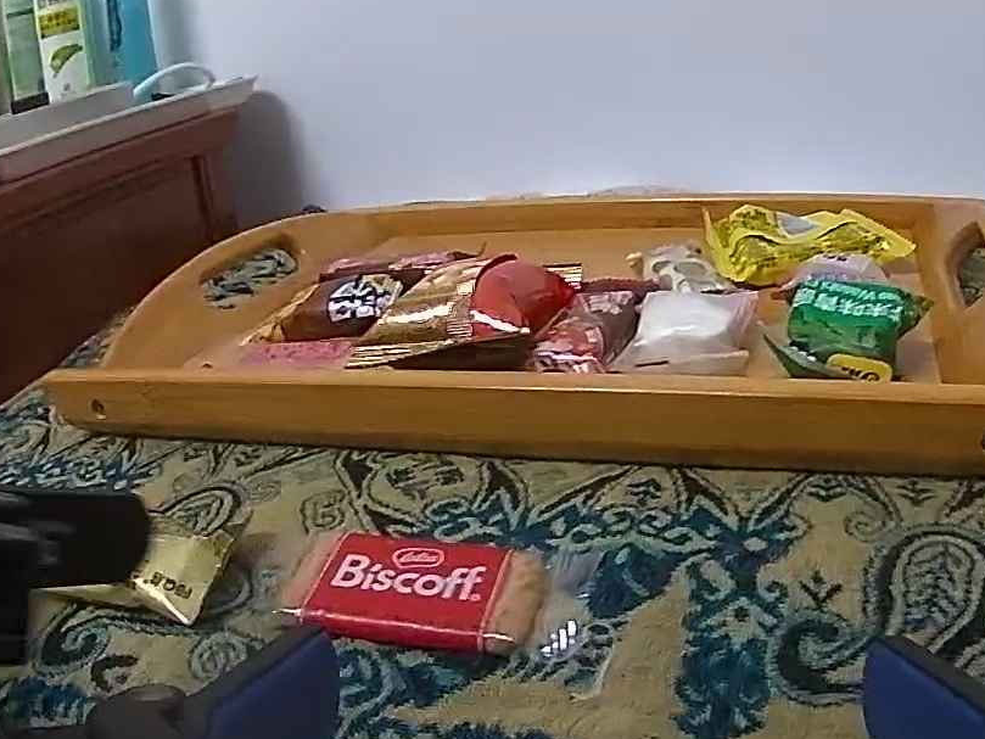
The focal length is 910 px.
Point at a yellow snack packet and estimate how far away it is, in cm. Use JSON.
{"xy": [757, 246], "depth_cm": 38.3}
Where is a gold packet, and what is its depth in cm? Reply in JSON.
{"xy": [183, 559], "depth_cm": 22.2}
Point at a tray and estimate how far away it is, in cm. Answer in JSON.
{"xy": [980, 416], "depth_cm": 23.1}
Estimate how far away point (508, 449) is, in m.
0.277
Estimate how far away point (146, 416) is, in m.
0.313
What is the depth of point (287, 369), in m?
0.293
